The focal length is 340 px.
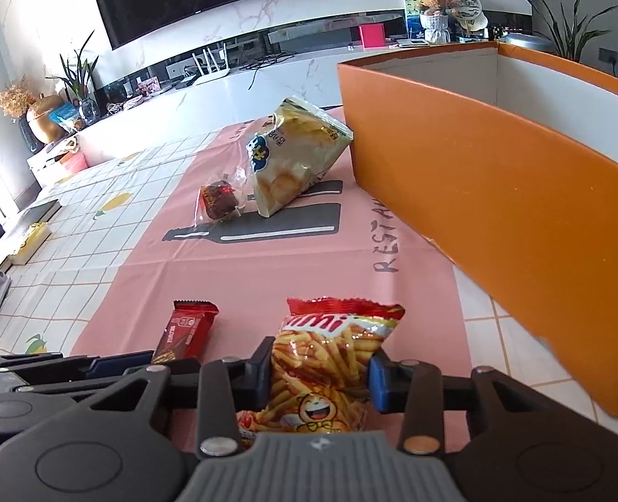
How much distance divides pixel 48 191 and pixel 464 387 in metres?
0.828

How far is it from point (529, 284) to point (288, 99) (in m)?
0.293

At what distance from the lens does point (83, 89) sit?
172.3 cm

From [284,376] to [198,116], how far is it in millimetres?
1878

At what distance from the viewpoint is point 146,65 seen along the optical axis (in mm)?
1766

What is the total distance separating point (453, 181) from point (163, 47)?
7.021 ft

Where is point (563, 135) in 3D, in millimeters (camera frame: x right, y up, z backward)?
(103, 49, -107)

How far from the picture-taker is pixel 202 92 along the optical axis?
1.626m

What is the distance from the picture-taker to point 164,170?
469 millimetres

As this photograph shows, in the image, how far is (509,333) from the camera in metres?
0.178

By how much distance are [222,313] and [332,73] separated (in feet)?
5.224

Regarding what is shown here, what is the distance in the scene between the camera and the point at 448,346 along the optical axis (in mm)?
183

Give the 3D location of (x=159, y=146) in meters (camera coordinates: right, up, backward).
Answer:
(-0.276, 0.194, -0.574)

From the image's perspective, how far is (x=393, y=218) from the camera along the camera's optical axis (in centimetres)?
27.9

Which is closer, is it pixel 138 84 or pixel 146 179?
pixel 146 179

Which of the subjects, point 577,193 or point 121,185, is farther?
point 121,185

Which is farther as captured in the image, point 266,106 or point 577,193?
point 266,106

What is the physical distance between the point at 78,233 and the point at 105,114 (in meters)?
2.044

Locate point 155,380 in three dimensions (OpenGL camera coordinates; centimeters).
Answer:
(-4.0, -3.3, -7.9)

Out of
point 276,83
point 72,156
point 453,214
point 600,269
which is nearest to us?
point 600,269

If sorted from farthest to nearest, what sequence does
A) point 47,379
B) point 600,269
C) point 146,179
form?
point 146,179 → point 47,379 → point 600,269

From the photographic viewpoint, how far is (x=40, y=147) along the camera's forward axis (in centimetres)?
193.5

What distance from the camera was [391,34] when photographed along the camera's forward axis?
161.0 cm
